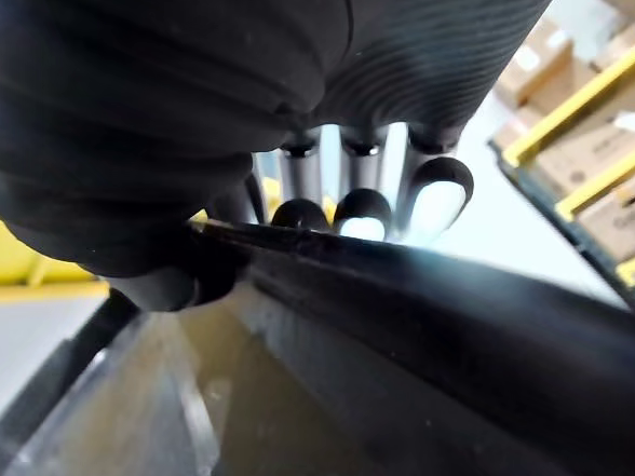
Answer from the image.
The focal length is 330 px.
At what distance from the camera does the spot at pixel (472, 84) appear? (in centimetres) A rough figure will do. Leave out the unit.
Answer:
8
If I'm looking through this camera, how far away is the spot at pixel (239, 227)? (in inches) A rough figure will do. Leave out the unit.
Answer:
3
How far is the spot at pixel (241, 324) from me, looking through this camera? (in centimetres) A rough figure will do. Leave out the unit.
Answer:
8
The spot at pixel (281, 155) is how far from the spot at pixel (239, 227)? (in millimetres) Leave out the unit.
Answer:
53
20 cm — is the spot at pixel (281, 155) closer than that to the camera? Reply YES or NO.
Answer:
YES
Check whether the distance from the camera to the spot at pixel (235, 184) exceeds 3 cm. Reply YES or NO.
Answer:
YES
